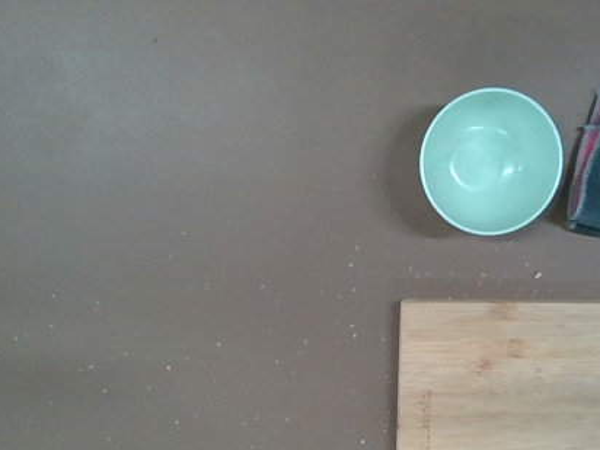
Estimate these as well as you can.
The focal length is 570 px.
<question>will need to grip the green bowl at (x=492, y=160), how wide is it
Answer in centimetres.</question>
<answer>It's about 11.9 centimetres across.</answer>
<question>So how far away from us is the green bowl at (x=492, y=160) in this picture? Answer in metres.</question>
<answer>Roughly 0.503 metres from the viewpoint.</answer>
